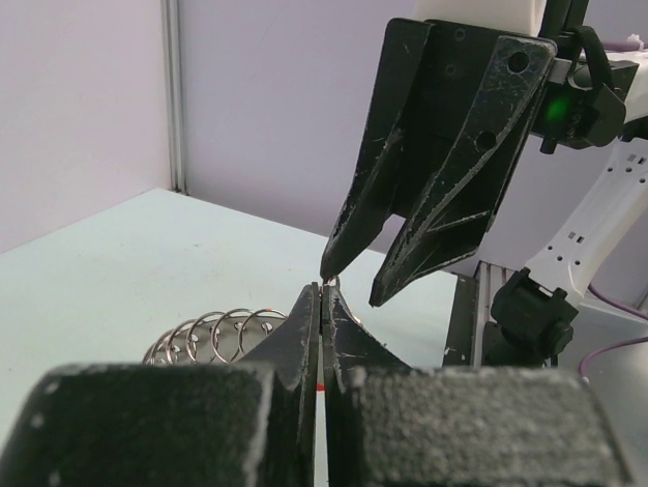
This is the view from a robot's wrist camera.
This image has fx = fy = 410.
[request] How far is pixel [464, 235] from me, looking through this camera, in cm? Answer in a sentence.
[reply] The depth of pixel [464, 235] is 20.9cm.
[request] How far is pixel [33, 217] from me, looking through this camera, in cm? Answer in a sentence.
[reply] The depth of pixel [33, 217] is 68.8cm.
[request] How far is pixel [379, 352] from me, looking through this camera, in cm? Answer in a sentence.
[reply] The depth of pixel [379, 352] is 8.5cm.
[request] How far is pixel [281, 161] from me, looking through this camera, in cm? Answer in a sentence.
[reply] The depth of pixel [281, 161] is 90.3cm.
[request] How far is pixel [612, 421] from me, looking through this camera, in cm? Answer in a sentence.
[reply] The depth of pixel [612, 421] is 49.8cm.
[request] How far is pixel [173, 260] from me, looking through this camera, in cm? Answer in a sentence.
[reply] The depth of pixel [173, 260] is 69.7cm.
